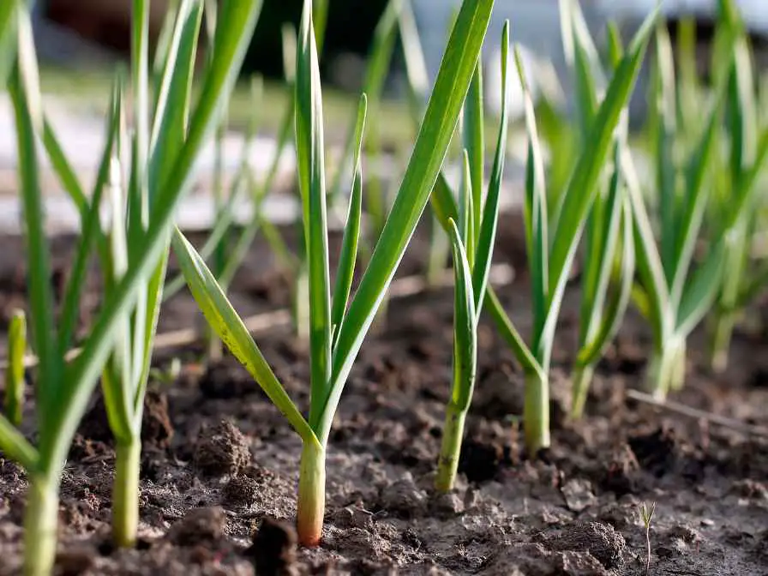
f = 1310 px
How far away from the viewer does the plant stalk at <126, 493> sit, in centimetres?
Approx. 45.0 centimetres.
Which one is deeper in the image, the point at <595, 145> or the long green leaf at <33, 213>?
The point at <595, 145>.
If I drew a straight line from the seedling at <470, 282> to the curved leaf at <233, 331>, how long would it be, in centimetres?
Approx. 9.4 centimetres.
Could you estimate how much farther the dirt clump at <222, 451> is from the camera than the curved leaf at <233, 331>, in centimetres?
Approx. 8.1 centimetres.
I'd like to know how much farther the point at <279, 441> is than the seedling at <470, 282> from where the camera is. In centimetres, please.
Approx. 13.1 centimetres.
